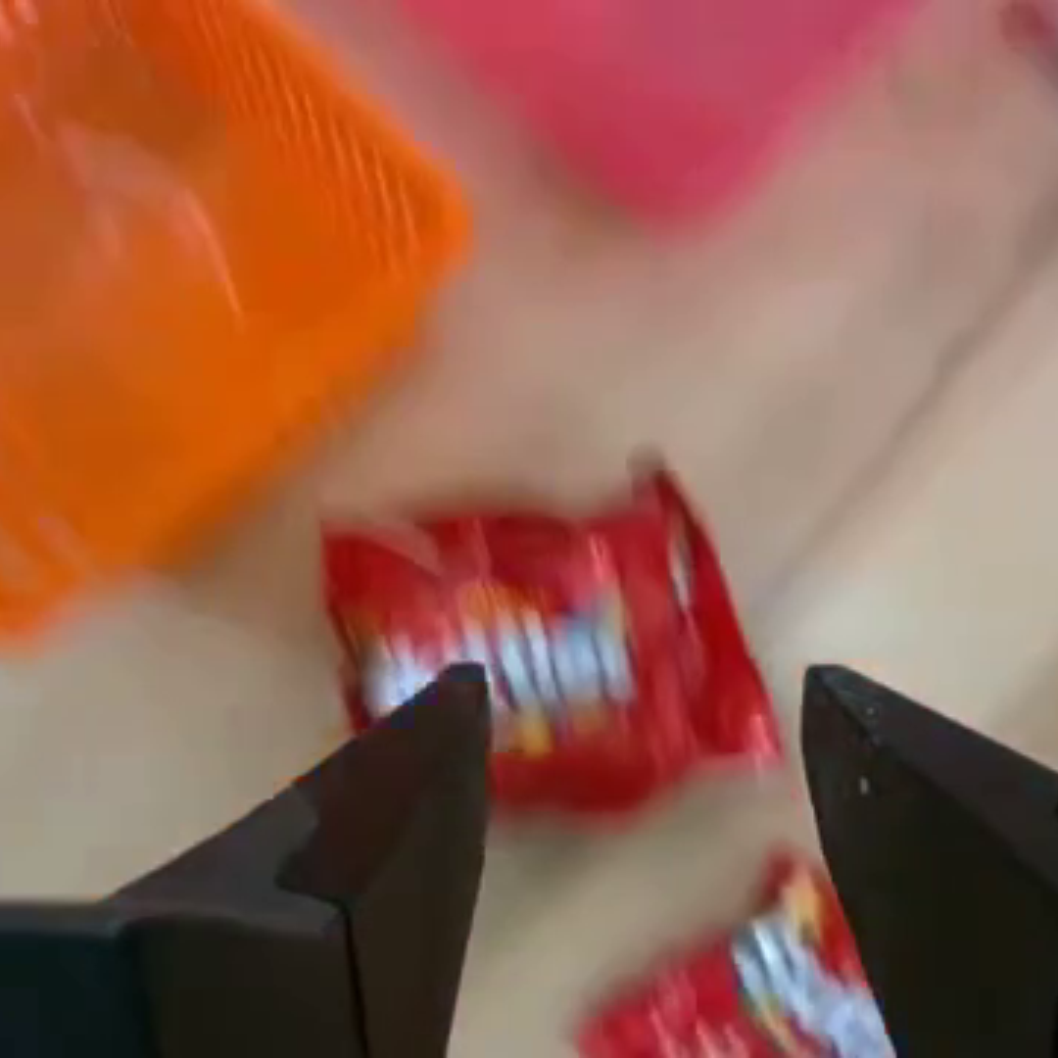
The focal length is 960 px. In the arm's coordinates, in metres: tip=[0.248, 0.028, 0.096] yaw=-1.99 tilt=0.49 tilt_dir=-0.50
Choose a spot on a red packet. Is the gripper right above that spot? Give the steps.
Red packet: at (542, 639)
Spot straight below the gripper: (599, 692)
Gap right in the image ≈ -0.011 m
Gap up in the image ≈ 0.010 m
Image right, in the arm's axes = (cos(yaw), sin(yaw)) = (cos(-1.99), sin(-1.99)) = (-0.407, -0.913)
Image up, in the arm's axes = (-sin(yaw), cos(yaw)) = (0.913, -0.407)
Move = gap right × image right + gap up × image up = -0.011 × (-0.407, -0.913) + 0.010 × (0.913, -0.407) = (0.014, 0.006) m
Target = tip + move = (0.248, 0.028) + (0.014, 0.006) = (0.262, 0.034) m
Distance to move = √(0.014² + 0.006²) = 0.015 m
Lined up (within 0.02 m)? 0.015 < 0.02, so yes
